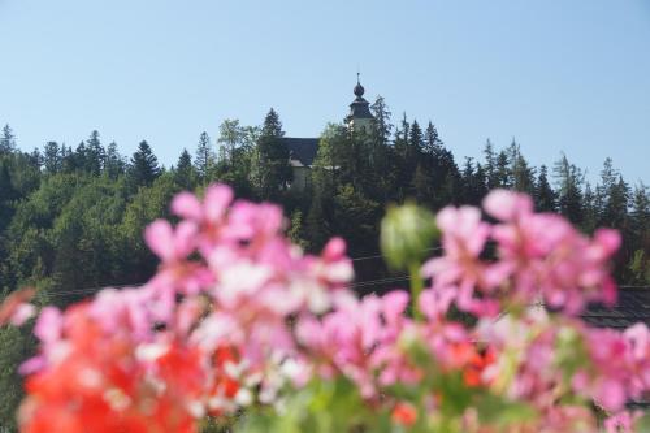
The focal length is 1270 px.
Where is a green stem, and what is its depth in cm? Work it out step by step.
Position in the image: (415, 289)
Endpoints: (414, 263), (417, 320)
Size in the image = √((417 - 414)² + (320 - 263)²) = 57 px
Physical size ≈ 3.0 cm
Distance from the camera = focal length × physical size / size in the image = 1270 × 3.0 / 57 = 66.8 cm
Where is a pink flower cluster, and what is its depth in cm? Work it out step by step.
Position in the image: (519, 260)
Endpoints: (430, 260), (607, 265)
Size in the image = √((607 - 430)² + (265 - 260)²) = 177 px
Physical size ≈ 9.1 cm
Distance from the camera = focal length × physical size / size in the image = 1270 × 9.1 / 177 = 65.3 cm
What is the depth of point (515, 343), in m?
0.652
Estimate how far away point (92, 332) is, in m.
0.650
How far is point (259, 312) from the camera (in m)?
0.649
